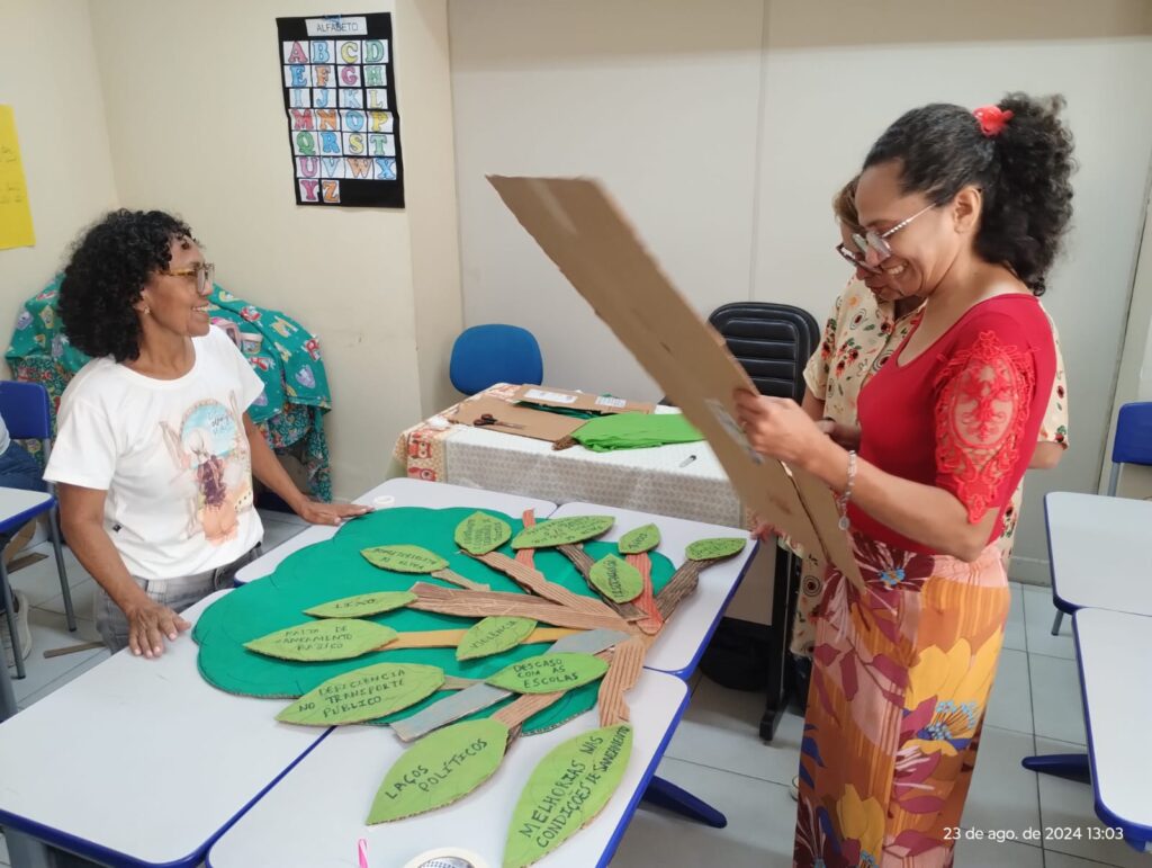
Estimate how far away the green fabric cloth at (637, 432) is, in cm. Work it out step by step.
Edge pixels: (571, 436), (692, 425)
True size ~ 34.6 cm
Apparent size = sqrt((692 - 571)**2 + (436 - 425)**2) = 121 px
Focal length ~ 830 px
Distance from the camera = focal length * true size / apparent size = 830 * 34.6 / 121 = 237.3 cm
